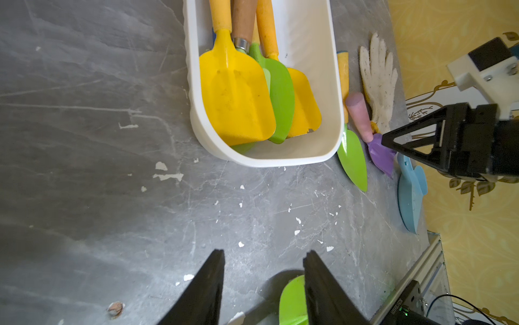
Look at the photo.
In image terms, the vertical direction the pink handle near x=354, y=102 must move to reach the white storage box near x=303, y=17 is up.
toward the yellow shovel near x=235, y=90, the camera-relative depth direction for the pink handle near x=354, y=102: closer
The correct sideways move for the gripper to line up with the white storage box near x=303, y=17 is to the right.
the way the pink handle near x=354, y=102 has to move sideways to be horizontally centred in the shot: left.
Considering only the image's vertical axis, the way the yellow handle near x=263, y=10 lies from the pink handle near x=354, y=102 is up.
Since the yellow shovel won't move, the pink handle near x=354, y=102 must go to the left in the image to meet it.
